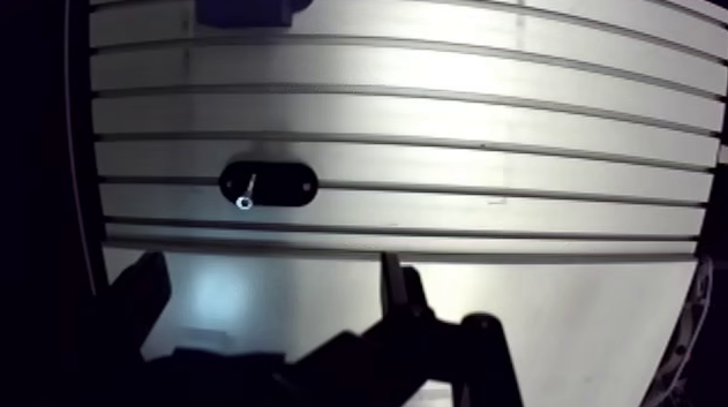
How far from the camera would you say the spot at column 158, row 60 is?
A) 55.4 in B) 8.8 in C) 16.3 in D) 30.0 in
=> C
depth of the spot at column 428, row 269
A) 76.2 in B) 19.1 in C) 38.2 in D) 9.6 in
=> B
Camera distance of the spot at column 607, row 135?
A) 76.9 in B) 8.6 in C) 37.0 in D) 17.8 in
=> D
